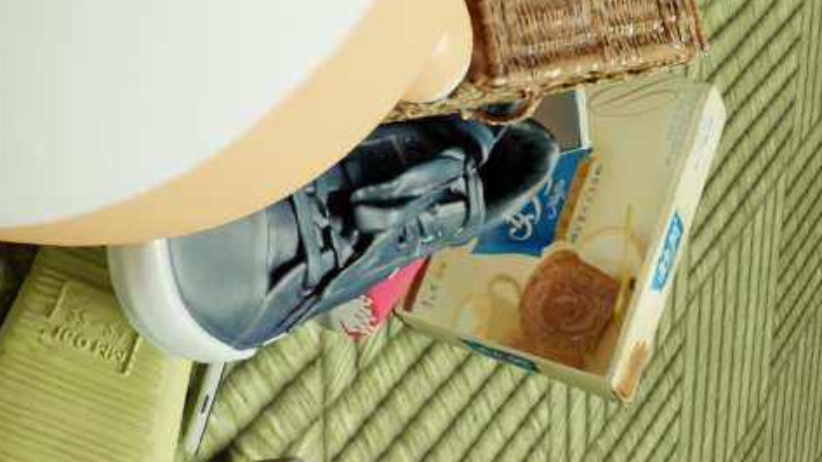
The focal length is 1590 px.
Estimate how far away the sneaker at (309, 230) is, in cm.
68.6
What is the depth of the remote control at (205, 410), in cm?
76.3
